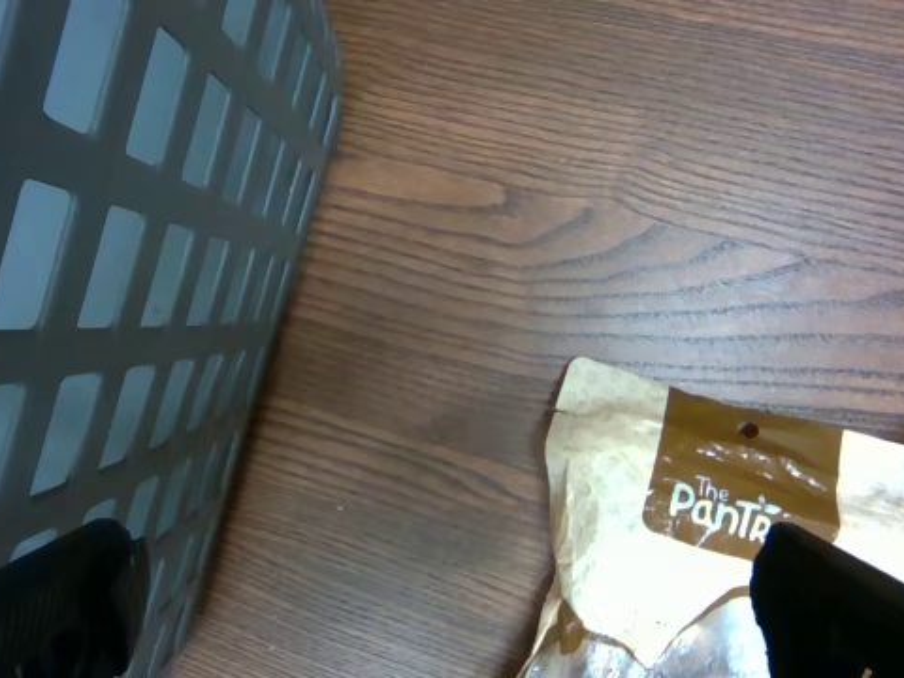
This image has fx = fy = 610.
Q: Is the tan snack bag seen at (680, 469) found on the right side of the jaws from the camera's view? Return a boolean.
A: true
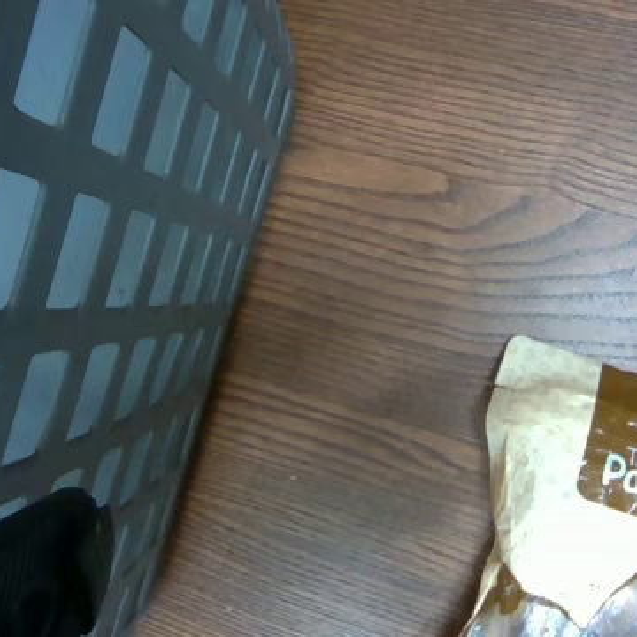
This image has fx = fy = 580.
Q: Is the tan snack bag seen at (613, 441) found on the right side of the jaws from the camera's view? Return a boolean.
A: true
